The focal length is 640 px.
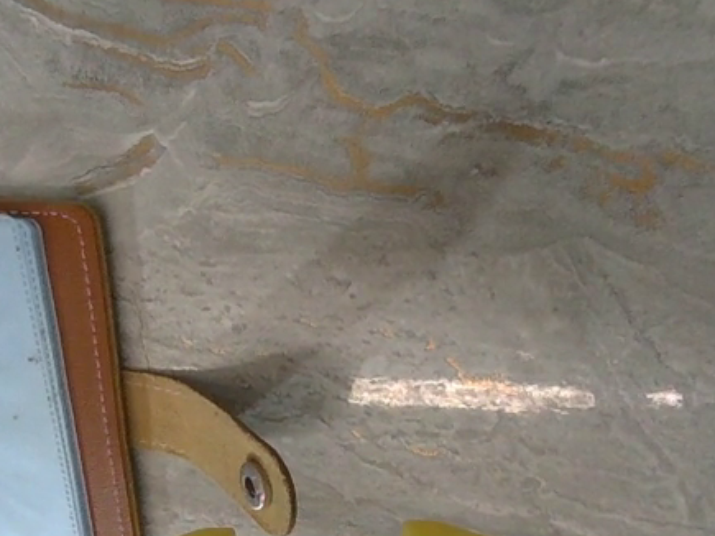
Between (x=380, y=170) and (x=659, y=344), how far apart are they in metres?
0.064

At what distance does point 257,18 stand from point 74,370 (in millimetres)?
90

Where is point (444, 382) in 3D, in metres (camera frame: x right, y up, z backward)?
(0.018, -0.025, -0.138)

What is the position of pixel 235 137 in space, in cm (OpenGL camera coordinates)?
(-2.5, 2.6, -13.1)

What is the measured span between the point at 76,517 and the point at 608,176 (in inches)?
5.83

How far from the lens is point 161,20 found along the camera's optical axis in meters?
0.127

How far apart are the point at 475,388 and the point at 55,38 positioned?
11.5cm

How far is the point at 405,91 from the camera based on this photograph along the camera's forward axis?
0.403 ft

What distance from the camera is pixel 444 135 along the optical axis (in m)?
0.124

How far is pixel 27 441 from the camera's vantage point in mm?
152

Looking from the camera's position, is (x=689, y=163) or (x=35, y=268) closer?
(x=689, y=163)

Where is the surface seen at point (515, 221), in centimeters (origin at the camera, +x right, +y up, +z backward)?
(3.0, 0.9, -12.6)

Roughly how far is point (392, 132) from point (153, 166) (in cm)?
5.1

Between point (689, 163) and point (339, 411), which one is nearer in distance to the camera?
point (689, 163)

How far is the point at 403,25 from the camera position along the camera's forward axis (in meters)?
0.120

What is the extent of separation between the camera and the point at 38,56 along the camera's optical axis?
13.4cm

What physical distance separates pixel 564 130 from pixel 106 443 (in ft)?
0.409

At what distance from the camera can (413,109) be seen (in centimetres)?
12.3

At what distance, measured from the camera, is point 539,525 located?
0.471 ft

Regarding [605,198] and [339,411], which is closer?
[605,198]

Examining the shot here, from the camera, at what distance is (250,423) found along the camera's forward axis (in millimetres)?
150
